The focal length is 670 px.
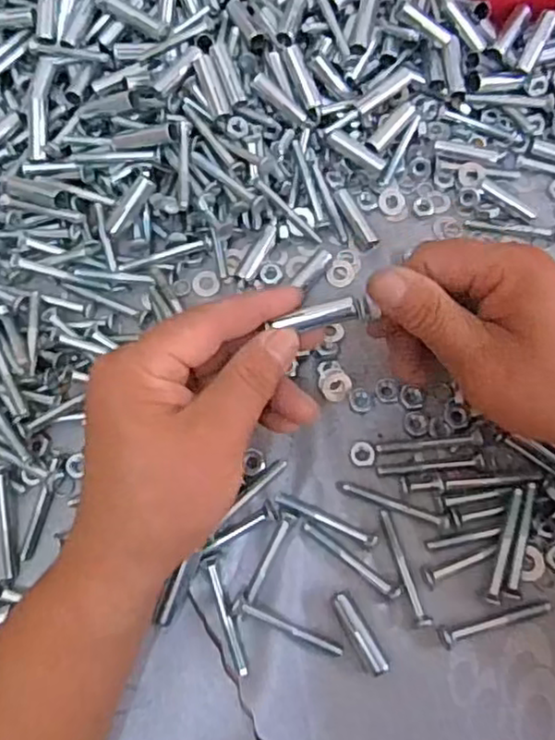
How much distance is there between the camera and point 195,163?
384 millimetres

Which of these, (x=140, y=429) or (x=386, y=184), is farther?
(x=386, y=184)

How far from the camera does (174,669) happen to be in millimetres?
337

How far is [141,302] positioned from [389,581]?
0.664 ft

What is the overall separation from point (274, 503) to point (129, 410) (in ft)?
0.397

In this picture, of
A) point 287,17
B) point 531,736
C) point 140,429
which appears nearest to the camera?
point 140,429

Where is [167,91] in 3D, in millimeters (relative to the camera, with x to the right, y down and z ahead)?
(-65, -165, 380)

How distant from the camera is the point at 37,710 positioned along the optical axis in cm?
26.6

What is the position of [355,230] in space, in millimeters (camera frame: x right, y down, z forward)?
(46, -84, 389)

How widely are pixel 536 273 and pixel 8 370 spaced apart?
10.56 inches

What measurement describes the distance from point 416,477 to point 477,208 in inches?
6.59

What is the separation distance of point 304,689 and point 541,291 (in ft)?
0.707

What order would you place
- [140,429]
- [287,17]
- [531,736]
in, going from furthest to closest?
[287,17] → [531,736] → [140,429]

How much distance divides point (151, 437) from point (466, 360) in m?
0.134

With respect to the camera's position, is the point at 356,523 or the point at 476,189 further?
the point at 476,189

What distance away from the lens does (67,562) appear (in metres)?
0.277

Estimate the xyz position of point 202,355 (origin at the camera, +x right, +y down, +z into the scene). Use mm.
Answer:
(-32, -7, 286)

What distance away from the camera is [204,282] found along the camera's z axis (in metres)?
0.393

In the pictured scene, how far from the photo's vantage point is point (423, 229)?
39.8cm

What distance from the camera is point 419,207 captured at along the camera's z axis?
39.8 centimetres

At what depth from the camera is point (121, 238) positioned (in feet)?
1.305

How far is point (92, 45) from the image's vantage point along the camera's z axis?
0.423 m

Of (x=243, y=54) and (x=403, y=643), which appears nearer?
(x=403, y=643)
